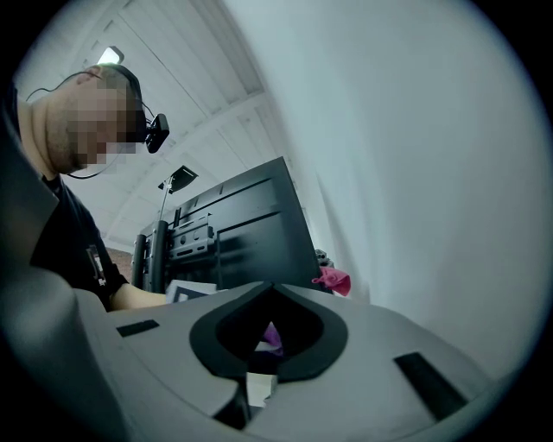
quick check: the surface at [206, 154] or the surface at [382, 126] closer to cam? the surface at [382, 126]
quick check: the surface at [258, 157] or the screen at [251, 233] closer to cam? the screen at [251, 233]
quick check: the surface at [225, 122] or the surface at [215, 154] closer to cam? the surface at [225, 122]
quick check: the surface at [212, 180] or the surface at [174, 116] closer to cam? the surface at [174, 116]
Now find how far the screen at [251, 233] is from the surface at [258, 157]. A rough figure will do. 6 feet
